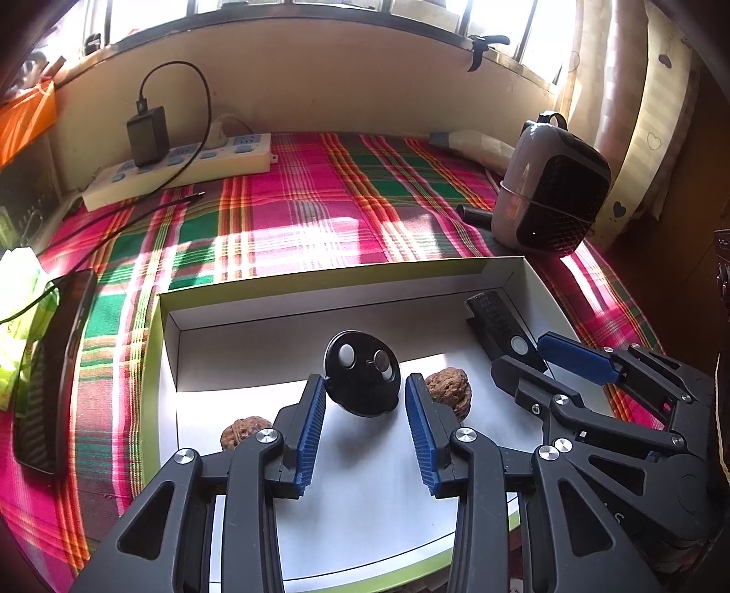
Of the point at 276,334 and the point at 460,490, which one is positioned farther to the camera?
the point at 276,334

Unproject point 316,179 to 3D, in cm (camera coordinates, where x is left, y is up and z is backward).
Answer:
(5.1, 13.9, -27.3)

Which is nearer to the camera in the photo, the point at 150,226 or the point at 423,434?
the point at 423,434

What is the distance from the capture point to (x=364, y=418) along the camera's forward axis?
134 millimetres

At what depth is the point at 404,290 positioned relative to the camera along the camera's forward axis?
0.174 metres

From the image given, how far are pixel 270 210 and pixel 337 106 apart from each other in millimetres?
255

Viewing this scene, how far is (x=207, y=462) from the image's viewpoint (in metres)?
0.066

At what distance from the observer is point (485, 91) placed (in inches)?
13.95

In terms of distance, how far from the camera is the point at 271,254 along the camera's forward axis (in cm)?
19.3

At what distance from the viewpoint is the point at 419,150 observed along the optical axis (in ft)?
1.260

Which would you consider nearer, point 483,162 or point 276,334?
point 276,334

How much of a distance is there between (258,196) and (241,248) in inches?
3.06

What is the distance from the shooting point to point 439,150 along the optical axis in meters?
0.395

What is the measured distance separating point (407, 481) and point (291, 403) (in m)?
0.070

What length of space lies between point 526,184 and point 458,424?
0.207m

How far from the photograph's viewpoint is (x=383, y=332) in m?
0.166

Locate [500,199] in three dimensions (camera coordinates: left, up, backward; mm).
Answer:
(-125, 102, -222)

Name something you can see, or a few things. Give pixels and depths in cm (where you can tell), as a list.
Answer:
- round black disc (363,381): 12.3 cm
- white power strip (221,165): 24.3 cm
- shallow white box (320,283): 14.9 cm
- dark phone (50,374)
